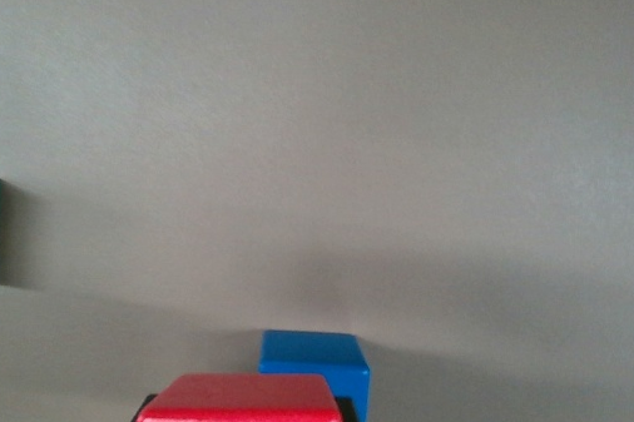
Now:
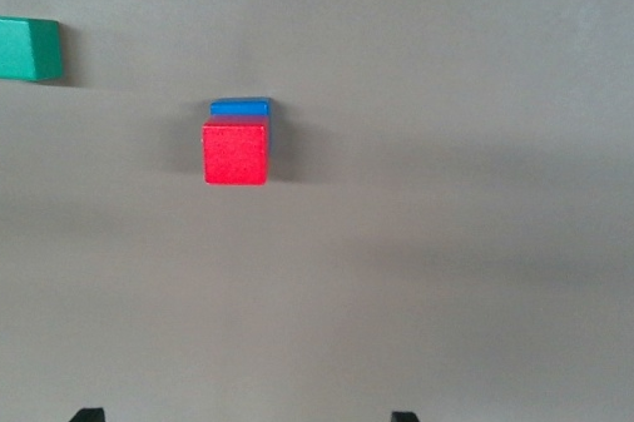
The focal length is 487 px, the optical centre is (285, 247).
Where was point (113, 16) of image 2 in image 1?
[99, 180]
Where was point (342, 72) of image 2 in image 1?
[487, 302]
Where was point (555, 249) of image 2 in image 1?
out of view
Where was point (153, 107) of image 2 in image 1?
[147, 332]
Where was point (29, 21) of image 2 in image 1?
out of view
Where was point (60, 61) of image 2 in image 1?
out of view
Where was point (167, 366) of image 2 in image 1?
out of view
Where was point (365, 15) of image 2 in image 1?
[534, 216]
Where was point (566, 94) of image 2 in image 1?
out of view
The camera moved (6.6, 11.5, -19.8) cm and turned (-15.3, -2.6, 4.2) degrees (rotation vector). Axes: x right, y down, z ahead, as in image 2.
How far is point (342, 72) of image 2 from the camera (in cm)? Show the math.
Match in image 1: (487, 302)
Lens distortion: small
Without the rotation = (487, 302) rotated by (15.3, 2.6, -4.2) degrees = (514, 155)
Parallax in x = 514 − 342 = 172 px
Pixels from centre = 514 − 285 = 229 px
Depth = (focal length × move right − pixels from centre × move ahead) / parallax = (487 × 6.6 − 229 × (-19.8)) / 172 = (3214.2 − (-4534.2)) / 172 = 7748.4 / 172 = 45.0 cm
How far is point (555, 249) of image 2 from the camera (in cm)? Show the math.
Match in image 1: out of view, so can't triangulate
Depth by eye ≈ 50.8 cm
